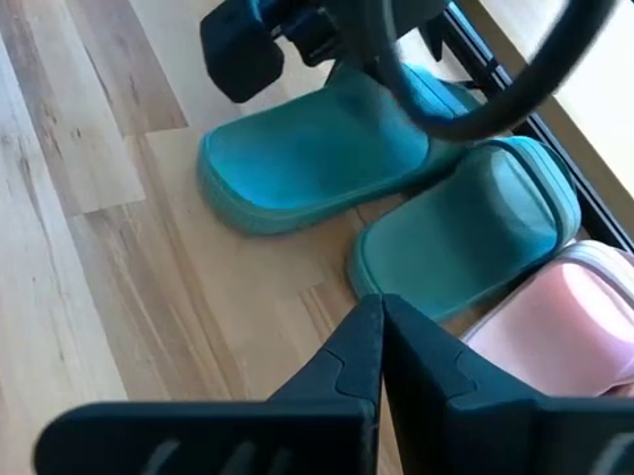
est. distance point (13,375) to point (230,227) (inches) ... 5.1
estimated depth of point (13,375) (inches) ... 7.9
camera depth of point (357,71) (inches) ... 13.4
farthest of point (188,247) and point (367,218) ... point (367,218)
